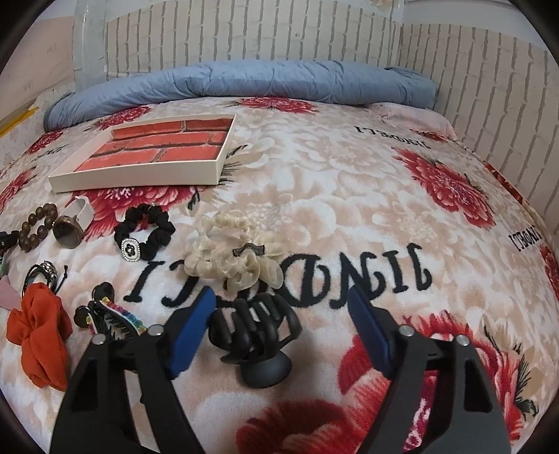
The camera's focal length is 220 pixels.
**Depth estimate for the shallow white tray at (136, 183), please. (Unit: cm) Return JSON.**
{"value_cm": 24.0}

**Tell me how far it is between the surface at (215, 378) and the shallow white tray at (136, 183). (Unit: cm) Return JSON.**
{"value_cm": 25.5}

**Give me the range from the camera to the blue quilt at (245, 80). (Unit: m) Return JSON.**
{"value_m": 0.662}

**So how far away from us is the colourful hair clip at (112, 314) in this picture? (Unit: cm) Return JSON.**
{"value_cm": 10.4}

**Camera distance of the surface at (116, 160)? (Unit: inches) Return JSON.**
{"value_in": 11.7}

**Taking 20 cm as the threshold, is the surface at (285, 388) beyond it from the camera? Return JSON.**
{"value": false}

